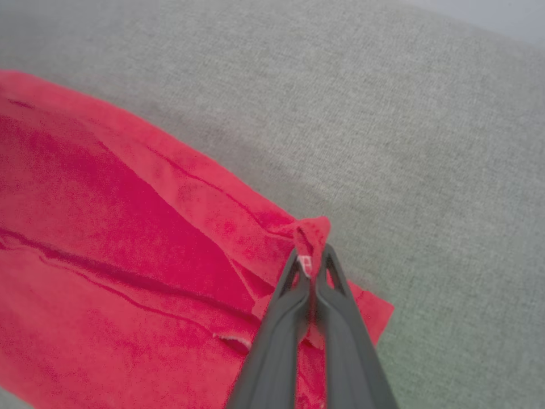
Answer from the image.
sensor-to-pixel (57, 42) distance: 247 mm
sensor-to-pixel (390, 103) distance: 187 mm
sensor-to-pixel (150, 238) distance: 174 mm
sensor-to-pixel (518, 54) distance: 189 mm
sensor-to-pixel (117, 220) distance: 182 mm
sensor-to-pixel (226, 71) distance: 212 mm
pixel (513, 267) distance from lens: 146 mm
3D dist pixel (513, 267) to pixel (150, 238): 215 mm
